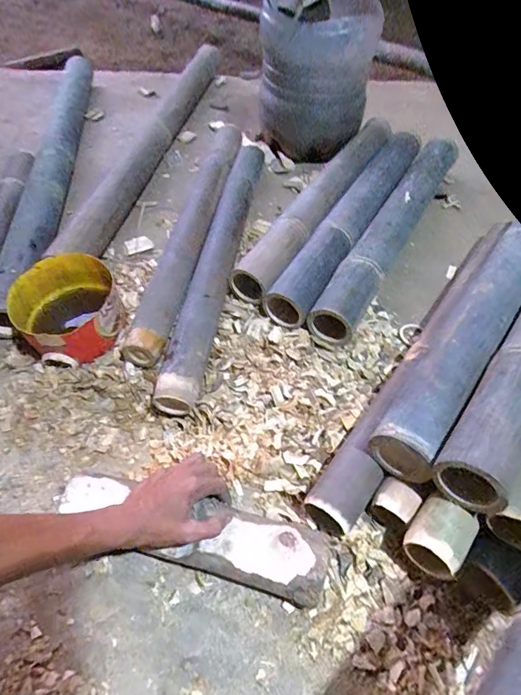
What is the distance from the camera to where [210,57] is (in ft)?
3.142

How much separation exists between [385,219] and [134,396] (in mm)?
504

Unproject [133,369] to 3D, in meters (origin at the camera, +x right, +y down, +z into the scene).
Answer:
(-0.189, 0.032, 0.625)

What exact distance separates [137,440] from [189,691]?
0.946 feet

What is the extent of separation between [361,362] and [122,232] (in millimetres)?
486

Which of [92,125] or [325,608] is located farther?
[92,125]

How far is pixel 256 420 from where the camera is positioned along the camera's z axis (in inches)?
22.88

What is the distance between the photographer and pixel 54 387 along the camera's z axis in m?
0.616

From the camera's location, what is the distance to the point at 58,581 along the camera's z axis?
48.5 centimetres

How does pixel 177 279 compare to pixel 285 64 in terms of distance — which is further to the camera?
pixel 285 64

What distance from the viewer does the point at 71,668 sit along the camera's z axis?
0.438 metres

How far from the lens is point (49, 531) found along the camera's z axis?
0.354 metres

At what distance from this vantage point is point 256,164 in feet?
2.682

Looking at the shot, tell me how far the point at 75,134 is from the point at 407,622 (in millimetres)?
985

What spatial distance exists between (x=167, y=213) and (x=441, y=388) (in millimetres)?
604

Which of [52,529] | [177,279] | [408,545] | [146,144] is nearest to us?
[52,529]

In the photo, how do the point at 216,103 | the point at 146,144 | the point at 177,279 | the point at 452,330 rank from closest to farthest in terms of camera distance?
the point at 452,330 < the point at 177,279 < the point at 146,144 < the point at 216,103

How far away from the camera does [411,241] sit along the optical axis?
0.765 metres

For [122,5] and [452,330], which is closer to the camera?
[452,330]

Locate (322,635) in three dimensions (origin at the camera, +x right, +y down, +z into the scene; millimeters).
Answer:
(67, 312, 453)

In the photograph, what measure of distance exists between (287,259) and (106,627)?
0.536 m

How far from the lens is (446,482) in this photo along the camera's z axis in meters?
0.430

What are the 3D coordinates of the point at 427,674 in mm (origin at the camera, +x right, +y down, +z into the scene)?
(169, 331, 424)
